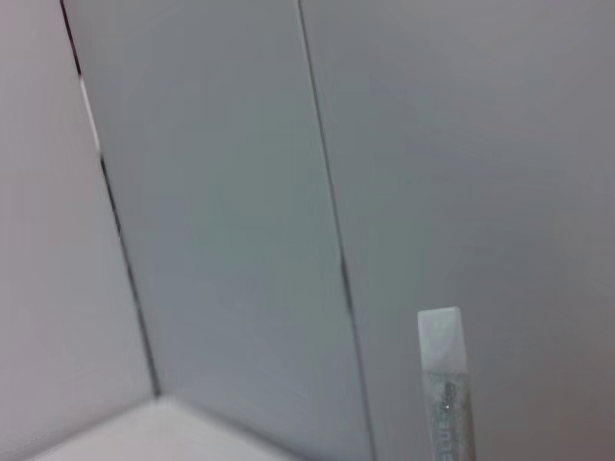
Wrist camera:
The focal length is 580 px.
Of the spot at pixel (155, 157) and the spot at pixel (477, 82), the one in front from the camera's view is the spot at pixel (477, 82).
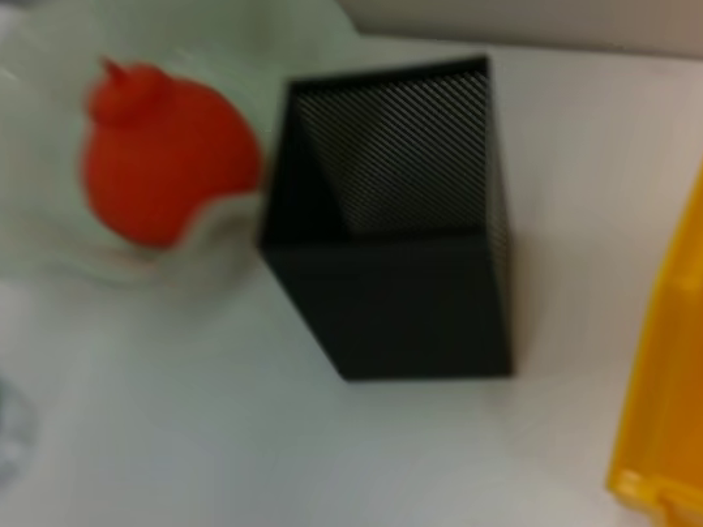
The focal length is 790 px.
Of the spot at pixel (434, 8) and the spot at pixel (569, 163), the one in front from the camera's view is the spot at pixel (569, 163).
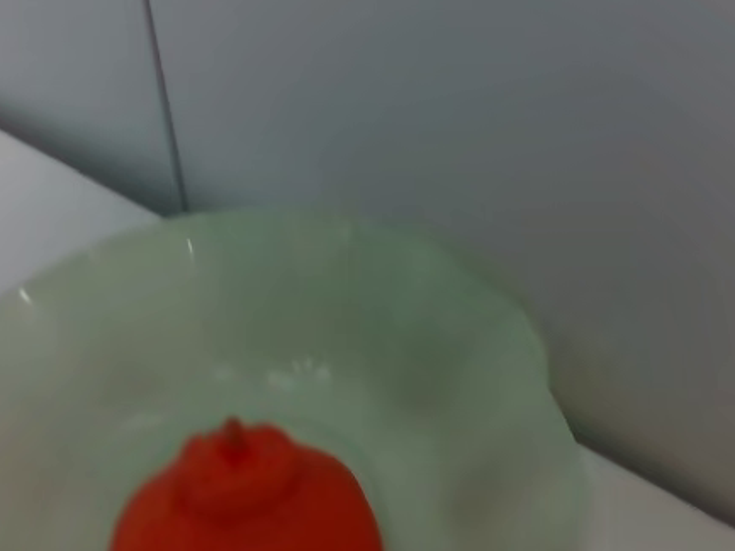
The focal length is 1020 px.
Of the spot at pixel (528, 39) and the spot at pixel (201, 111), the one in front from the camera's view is the spot at pixel (528, 39).
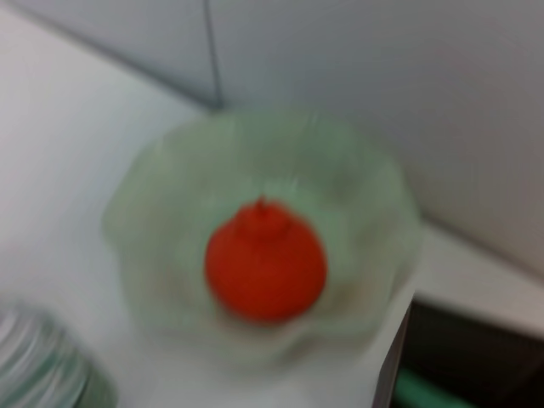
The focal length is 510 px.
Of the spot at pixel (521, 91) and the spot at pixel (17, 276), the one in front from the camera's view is the spot at pixel (521, 91).
